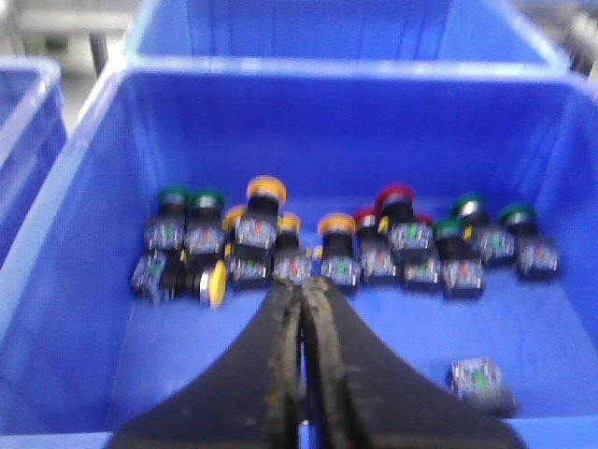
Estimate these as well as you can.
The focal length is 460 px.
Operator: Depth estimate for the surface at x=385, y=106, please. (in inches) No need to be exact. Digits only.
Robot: 17
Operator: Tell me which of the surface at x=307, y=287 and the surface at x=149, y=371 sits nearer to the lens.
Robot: surface at x=307, y=287
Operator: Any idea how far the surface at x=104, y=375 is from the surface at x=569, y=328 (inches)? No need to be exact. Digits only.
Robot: 15
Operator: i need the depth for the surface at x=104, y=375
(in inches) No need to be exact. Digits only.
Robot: 13
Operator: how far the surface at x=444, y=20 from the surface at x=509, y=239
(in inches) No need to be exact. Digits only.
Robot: 16
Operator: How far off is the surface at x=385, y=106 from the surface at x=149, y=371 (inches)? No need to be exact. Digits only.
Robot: 12
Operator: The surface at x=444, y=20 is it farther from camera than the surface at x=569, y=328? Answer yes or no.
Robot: yes
